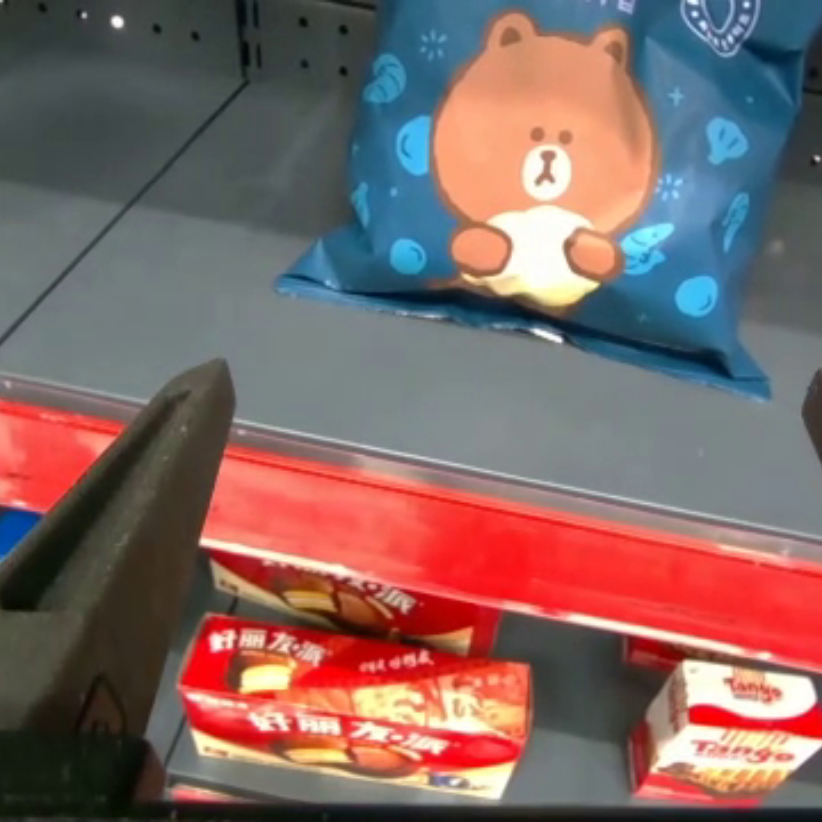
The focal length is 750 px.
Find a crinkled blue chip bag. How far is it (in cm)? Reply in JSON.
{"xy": [574, 126], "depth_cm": 26.7}
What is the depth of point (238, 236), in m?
0.35
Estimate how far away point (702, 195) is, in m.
0.28
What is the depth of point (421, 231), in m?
0.29
